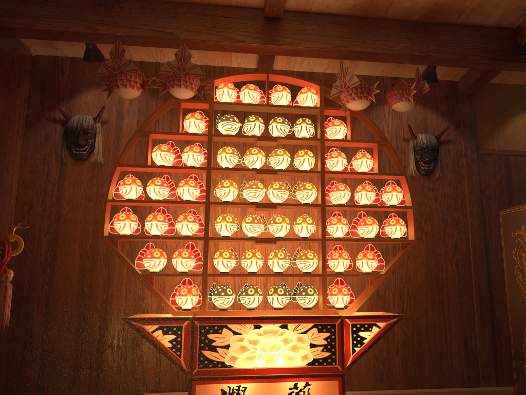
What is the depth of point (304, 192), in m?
2.90
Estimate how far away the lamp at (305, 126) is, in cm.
304.6
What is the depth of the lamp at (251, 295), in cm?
279.1
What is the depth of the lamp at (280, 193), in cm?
294.9
